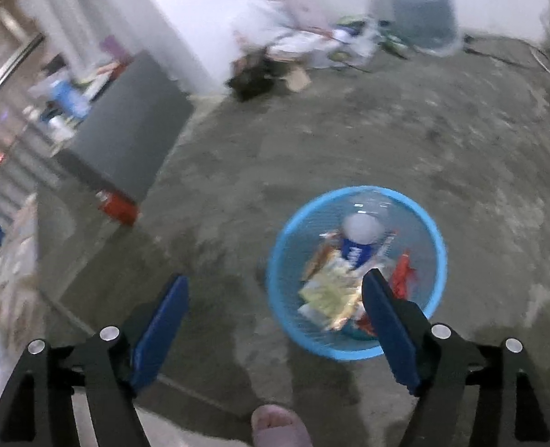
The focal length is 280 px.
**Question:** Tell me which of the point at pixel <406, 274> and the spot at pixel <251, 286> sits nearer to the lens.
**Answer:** the point at pixel <406, 274>

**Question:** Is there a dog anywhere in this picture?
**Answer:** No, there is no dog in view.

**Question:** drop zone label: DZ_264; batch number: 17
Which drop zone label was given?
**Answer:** DZ_264

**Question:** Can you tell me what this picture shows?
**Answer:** A gripper's dark fingers reach over a grey floor toward a round blue container holding a plastic bottle and crumpled wrappers, with more clutter in the background.

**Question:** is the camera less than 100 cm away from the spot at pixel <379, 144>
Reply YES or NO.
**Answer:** YES

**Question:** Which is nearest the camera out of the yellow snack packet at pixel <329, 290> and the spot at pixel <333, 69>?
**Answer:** the yellow snack packet at pixel <329, 290>

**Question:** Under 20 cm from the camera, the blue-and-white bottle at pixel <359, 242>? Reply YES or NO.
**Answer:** NO

